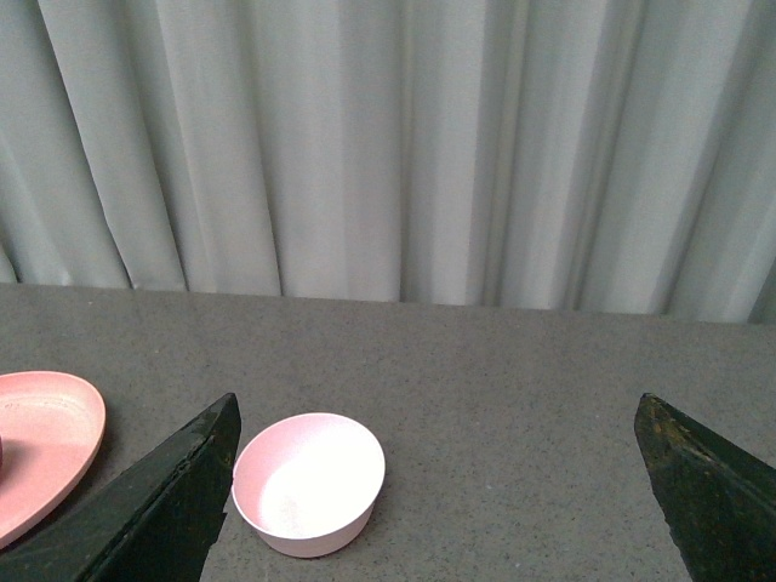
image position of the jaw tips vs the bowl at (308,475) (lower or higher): higher
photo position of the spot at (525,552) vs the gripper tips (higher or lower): lower
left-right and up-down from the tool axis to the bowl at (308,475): 8 cm to the left, then 29 cm down
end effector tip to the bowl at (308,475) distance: 37 cm
